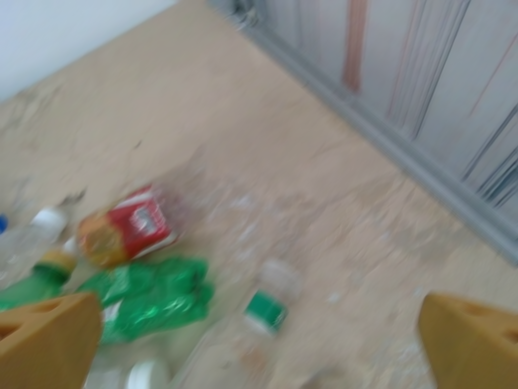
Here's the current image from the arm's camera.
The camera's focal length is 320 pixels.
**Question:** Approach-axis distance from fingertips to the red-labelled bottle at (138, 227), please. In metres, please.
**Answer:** 0.169

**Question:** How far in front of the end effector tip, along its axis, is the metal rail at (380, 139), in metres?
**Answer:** 0.293

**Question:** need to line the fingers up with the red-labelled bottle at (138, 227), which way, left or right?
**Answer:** left

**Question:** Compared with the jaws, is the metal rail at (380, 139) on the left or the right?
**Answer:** right

